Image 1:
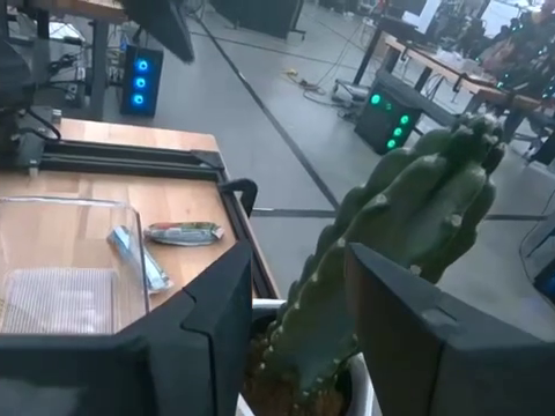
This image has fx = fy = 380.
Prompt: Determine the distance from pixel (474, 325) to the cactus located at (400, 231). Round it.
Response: Around 0.1 meters.

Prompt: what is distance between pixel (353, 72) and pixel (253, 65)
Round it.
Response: ~1.4 meters

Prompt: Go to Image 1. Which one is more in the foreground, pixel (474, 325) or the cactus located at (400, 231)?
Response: pixel (474, 325)

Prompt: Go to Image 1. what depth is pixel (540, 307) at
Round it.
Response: 2.3 meters, roughly.

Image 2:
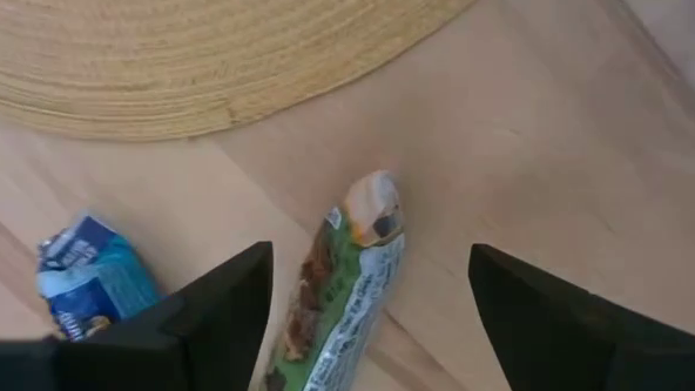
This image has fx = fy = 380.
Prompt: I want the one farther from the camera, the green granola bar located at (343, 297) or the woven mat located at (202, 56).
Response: It's the woven mat.

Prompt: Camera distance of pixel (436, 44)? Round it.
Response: Roughly 0.1 meters from the viewpoint.

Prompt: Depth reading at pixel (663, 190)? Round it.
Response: About 0.1 meters.

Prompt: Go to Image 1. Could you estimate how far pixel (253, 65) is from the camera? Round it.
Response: It's about 4.6 meters away.

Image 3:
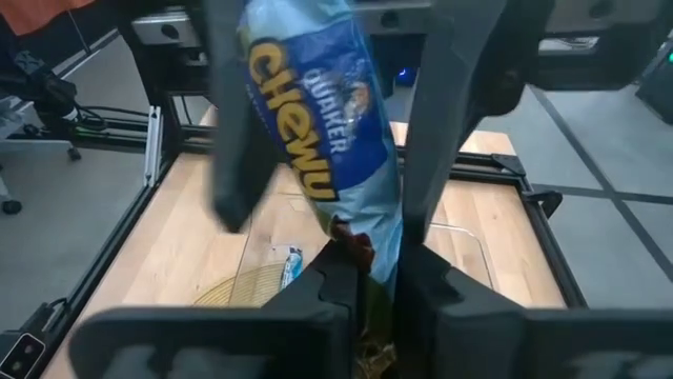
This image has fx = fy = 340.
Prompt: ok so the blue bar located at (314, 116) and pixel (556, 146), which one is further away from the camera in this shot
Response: Pixel (556, 146) is more distant.

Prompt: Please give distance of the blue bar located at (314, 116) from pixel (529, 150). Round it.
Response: Roughly 2.6 meters.

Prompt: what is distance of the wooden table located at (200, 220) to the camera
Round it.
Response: Its depth is about 0.6 meters.

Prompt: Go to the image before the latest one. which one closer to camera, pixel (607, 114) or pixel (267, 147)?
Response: Pixel (607, 114).

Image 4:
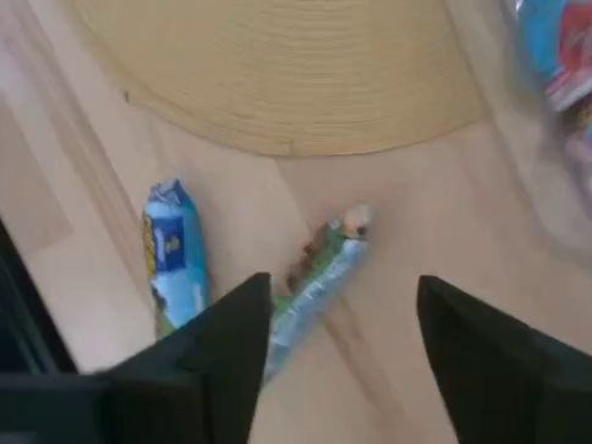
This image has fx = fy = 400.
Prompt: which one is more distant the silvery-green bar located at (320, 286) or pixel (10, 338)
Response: Pixel (10, 338) is the more distant one.

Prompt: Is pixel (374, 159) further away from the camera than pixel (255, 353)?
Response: yes

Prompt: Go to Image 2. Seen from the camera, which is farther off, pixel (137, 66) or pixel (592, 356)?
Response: It would be pixel (137, 66).

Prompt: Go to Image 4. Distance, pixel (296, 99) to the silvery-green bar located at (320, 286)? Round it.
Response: I get 0.1 meters.

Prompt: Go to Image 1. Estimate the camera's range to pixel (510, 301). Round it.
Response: Estimated at 2.3 meters.

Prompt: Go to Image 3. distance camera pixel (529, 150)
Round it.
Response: Roughly 2.3 meters.

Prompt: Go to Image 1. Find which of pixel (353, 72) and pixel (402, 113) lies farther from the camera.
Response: Farther: pixel (353, 72)

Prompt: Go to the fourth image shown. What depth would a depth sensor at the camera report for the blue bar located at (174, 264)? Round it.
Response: It's about 0.2 meters away.

